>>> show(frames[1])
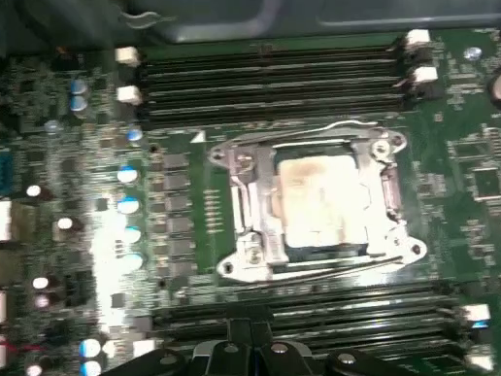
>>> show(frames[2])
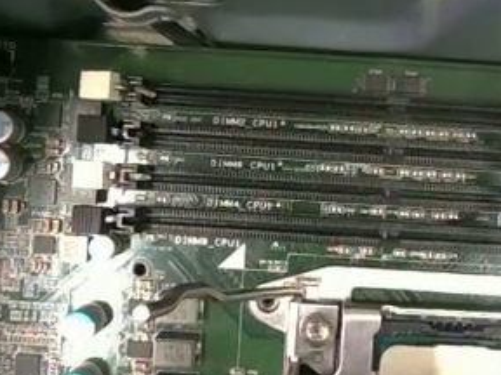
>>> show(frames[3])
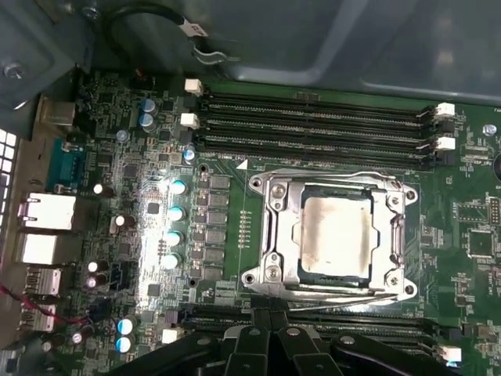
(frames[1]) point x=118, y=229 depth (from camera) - 7.3 inches
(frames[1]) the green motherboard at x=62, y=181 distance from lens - 7.4 inches
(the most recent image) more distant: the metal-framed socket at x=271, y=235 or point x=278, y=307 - the metal-framed socket at x=271, y=235
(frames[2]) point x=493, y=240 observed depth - 6.7 inches
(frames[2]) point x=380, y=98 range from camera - 6.8 inches
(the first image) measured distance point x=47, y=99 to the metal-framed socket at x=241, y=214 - 4.6 inches
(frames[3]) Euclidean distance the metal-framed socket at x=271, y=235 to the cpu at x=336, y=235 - 1.5 inches
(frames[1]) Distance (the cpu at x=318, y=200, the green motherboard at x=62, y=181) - 5.0 inches
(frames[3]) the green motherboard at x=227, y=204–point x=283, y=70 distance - 3.5 inches
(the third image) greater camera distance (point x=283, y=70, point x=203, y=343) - point x=283, y=70
